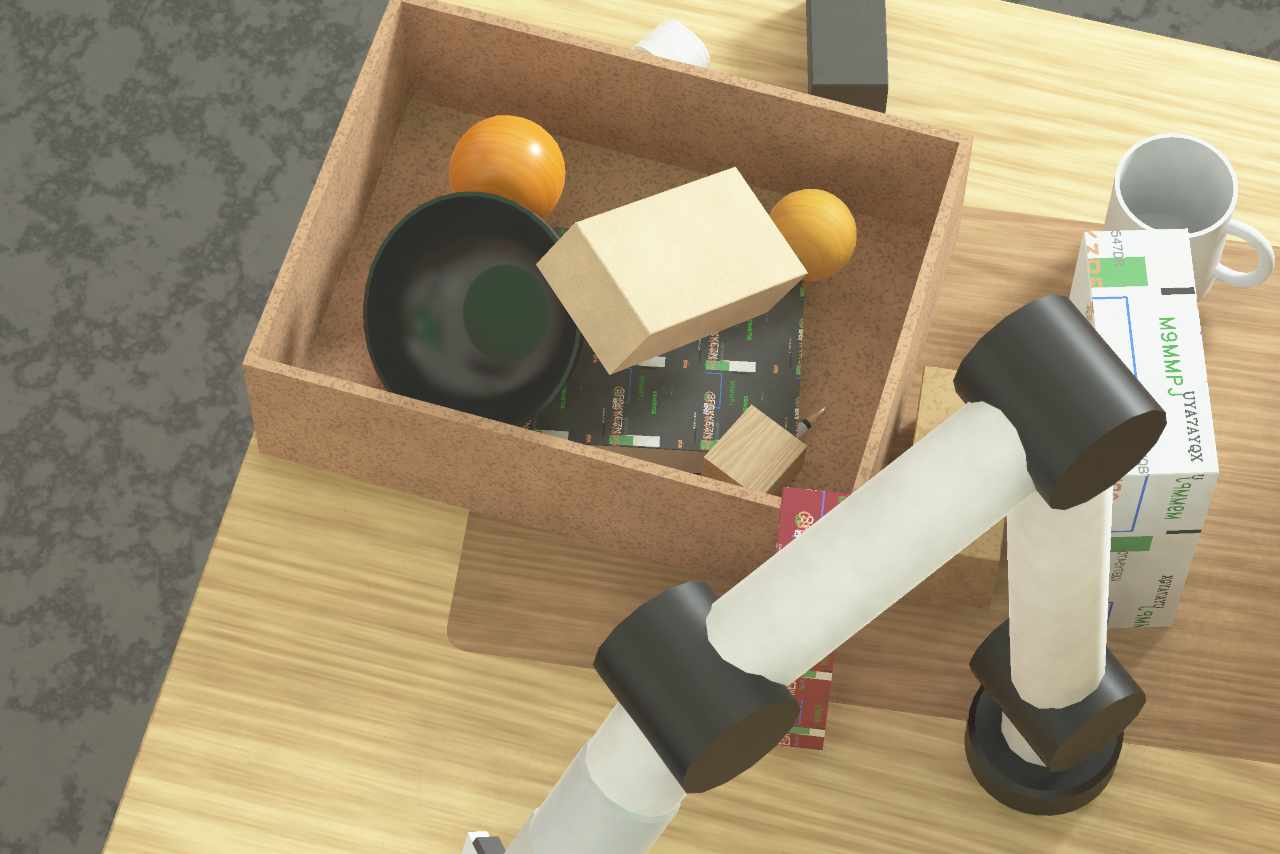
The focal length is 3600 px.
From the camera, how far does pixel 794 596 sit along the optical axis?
5.940 ft

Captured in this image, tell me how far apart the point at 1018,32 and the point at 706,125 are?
0.261 meters

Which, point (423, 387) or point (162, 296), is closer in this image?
point (423, 387)

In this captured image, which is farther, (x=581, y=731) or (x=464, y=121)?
(x=464, y=121)

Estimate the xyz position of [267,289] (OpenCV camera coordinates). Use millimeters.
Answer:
(-350, -129, 3380)

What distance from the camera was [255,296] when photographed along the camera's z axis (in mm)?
3376

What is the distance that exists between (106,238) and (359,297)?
103.0cm

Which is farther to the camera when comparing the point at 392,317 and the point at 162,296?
the point at 162,296

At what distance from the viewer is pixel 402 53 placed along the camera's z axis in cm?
244.6

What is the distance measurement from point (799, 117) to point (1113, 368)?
2.068 feet

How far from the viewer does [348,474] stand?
7.759 feet

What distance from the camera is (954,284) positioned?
2.439 m

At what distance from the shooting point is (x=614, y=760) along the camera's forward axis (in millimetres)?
1854

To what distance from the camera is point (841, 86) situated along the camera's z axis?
8.078 ft

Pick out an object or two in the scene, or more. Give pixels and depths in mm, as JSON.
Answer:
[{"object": "mug", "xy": [1186, 199], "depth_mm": 2437}, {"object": "bowl", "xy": [470, 310], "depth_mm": 2360}]

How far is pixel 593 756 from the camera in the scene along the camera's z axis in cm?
186.9

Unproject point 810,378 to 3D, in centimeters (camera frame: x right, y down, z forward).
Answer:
(11.4, -3.2, 240.1)

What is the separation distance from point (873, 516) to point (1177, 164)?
0.683m
